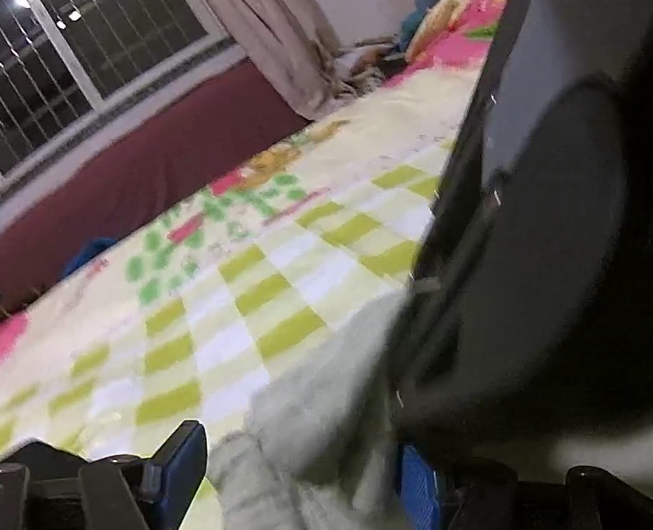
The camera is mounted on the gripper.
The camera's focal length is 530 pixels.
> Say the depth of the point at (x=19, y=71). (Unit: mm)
2194 millimeters.
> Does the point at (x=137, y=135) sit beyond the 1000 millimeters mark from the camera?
Yes.
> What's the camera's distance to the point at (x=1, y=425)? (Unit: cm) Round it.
49 centimeters.
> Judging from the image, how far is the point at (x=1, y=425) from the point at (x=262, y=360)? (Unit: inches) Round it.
14 inches.
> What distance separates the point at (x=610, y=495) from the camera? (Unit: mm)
81 millimeters.
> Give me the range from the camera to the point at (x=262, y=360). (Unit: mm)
382 millimeters.
